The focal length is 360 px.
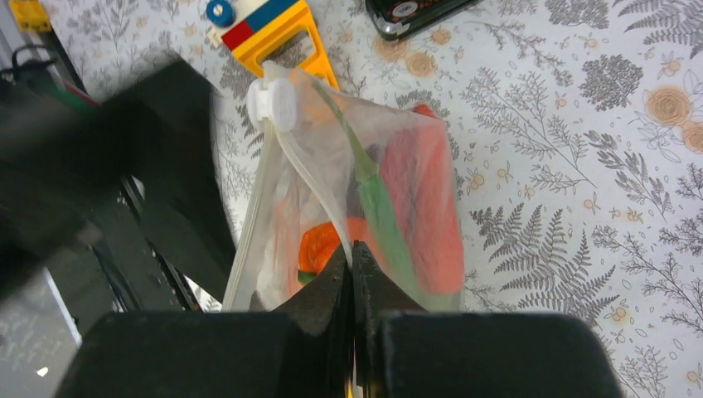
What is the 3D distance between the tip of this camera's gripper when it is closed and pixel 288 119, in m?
0.060

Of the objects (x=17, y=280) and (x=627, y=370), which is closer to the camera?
(x=17, y=280)

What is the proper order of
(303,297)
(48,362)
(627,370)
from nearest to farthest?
(303,297) → (627,370) → (48,362)

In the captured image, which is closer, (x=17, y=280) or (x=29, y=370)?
(x=17, y=280)

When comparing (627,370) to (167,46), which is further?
(167,46)

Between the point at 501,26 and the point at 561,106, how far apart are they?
10.8cm

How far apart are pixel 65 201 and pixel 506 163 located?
1.172ft

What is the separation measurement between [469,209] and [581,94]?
0.546 ft

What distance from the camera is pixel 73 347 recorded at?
0.400 metres

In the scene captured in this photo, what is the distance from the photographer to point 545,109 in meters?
0.370

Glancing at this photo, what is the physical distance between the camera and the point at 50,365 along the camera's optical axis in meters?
0.401

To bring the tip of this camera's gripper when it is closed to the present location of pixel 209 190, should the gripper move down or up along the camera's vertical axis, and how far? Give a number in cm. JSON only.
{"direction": "up", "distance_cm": 2.4}

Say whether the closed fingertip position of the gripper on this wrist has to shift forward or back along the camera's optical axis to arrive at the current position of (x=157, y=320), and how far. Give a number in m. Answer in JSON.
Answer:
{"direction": "back", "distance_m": 0.116}

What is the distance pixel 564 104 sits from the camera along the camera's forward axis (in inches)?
14.51

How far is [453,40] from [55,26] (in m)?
0.505

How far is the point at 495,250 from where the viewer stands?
359 millimetres

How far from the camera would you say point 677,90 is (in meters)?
0.356

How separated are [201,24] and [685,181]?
1.815 ft

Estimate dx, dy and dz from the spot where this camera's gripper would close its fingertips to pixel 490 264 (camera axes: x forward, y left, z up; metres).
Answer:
(0.209, -0.137, -0.044)

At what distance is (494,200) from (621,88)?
17.4cm

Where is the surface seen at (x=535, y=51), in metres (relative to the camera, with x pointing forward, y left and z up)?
(0.379, -0.193, 0.161)

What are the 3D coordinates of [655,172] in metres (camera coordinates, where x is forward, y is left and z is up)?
(0.350, -0.296, 0.031)

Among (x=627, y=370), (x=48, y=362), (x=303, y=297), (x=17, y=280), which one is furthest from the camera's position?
(x=48, y=362)

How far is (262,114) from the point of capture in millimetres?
110

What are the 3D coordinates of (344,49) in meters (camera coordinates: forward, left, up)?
(0.405, 0.012, 0.174)

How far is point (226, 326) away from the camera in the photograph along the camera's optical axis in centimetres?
3.4

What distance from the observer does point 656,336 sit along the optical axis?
13.08 inches
